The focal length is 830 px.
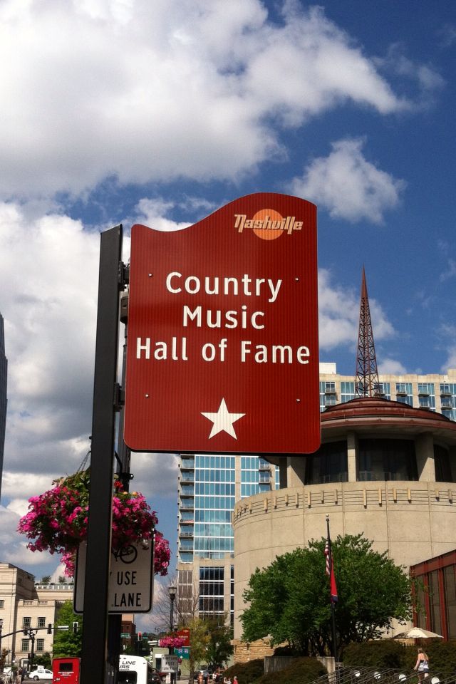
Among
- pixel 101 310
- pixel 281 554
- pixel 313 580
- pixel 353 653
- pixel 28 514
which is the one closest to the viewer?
pixel 101 310

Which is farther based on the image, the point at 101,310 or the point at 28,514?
the point at 28,514

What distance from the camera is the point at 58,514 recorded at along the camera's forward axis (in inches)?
333

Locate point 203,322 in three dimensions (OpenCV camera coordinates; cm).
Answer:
(-20, -16, 689)

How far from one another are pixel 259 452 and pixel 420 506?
60558 millimetres

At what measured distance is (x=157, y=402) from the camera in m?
6.72

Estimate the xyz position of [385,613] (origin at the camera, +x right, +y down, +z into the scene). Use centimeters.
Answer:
(945, 1635, 5009)

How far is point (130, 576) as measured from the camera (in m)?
7.29

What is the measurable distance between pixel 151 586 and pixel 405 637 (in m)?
42.9

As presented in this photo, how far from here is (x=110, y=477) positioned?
6.01 metres

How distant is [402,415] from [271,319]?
6422 centimetres

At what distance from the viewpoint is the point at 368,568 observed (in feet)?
168

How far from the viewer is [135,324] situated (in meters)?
6.86

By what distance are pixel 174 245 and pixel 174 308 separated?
0.55 meters

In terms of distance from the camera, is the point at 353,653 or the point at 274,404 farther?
the point at 353,653

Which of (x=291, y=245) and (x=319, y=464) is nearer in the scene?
(x=291, y=245)

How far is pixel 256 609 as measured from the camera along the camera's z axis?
182 ft

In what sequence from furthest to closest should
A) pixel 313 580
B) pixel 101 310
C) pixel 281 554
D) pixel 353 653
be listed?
pixel 281 554 > pixel 313 580 > pixel 353 653 > pixel 101 310

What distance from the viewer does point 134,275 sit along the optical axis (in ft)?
22.6

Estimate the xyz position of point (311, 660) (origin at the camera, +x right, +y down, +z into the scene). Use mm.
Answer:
(4539, 17395, 45531)

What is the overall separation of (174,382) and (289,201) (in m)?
1.88

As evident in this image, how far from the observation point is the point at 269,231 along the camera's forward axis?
7184 millimetres

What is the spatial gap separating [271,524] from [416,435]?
14.6 metres
